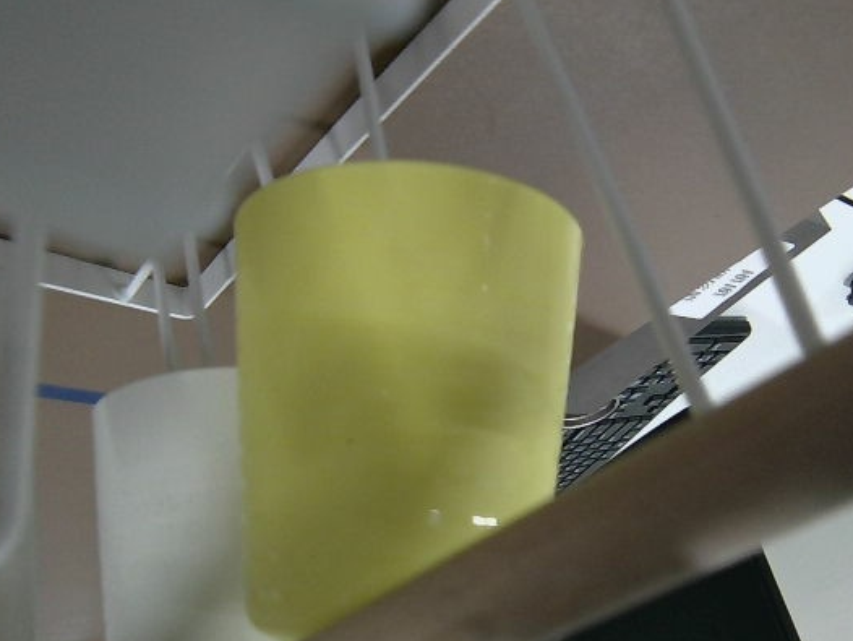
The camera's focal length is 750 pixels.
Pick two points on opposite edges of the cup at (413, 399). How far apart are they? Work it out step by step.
Actual size ~ 6.4 cm
Edge pixels: (240, 403), (564, 397)
Size in pixels = sqrt((564 - 240)**2 + (403 - 397)**2) = 324 px
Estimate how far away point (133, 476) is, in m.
0.18
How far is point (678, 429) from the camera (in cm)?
6.9
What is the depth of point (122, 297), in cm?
25.5
